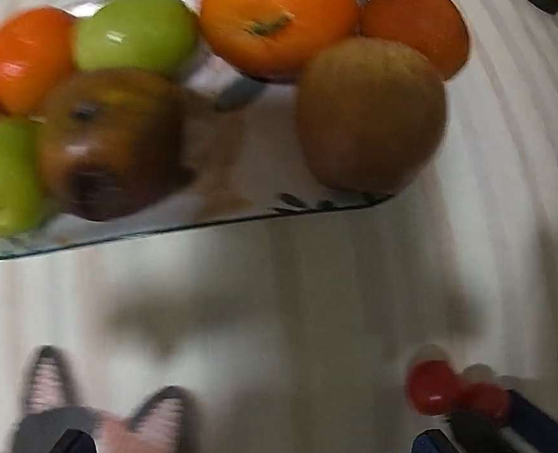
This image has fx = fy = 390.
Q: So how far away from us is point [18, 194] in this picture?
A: Approximately 13.1cm.
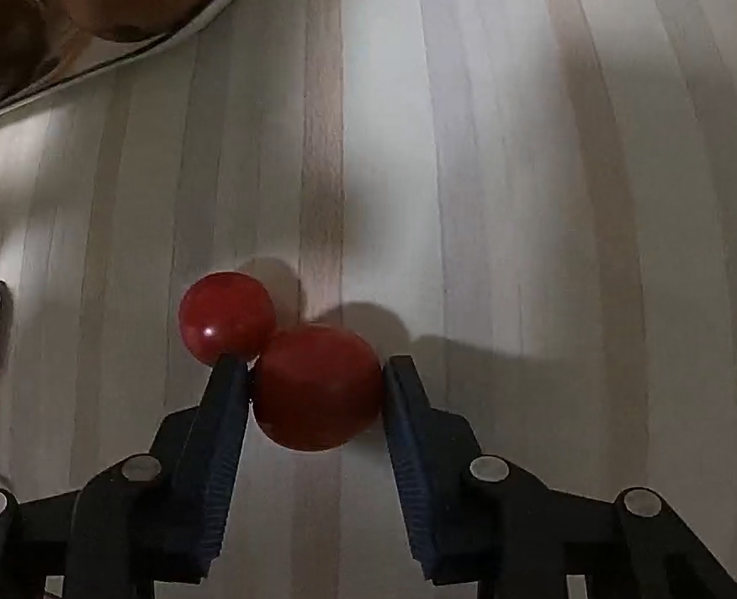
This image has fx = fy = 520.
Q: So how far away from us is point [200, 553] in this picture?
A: Approximately 7.0cm.
